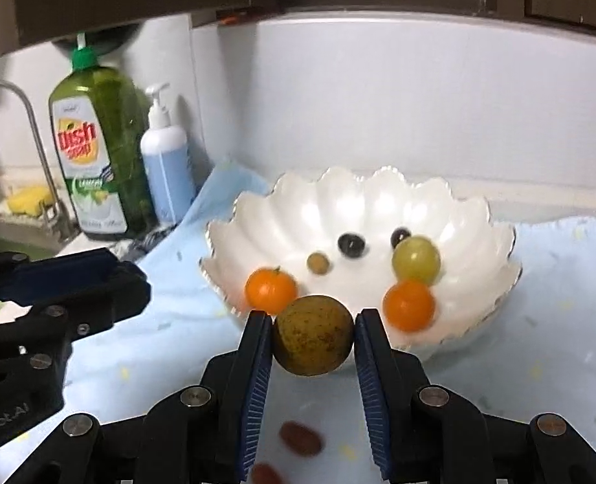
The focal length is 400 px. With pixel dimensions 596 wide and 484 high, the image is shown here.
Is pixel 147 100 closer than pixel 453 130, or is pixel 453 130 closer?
pixel 453 130

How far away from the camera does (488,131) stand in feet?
1.381

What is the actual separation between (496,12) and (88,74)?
509 mm

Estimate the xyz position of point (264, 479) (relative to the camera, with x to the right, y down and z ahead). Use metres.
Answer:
(-0.022, 0.153, 0.225)

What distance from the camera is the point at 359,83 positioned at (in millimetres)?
428

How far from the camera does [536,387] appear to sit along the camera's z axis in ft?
0.865

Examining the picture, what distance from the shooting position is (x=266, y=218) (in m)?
0.441

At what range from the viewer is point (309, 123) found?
18.50 inches

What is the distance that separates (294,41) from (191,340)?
0.338 meters

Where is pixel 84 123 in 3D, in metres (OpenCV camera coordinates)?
(-0.252, -0.134, 0.405)

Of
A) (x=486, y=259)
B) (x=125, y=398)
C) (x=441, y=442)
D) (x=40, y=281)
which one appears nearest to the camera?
(x=441, y=442)

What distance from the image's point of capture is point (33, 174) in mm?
628

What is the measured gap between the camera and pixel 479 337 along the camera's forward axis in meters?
0.320

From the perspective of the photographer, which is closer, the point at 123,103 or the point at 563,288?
the point at 563,288

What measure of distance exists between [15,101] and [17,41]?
1.688 ft

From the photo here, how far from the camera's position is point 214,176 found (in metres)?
0.508

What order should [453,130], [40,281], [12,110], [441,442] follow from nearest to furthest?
[441,442] < [40,281] < [453,130] < [12,110]

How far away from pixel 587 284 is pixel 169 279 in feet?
1.498

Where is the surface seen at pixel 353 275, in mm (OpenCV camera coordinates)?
(55, 35, 401)

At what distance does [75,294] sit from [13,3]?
7.52 inches

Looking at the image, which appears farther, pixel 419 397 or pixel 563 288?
pixel 563 288

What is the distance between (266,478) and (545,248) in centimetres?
38.0

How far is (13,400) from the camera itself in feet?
0.268
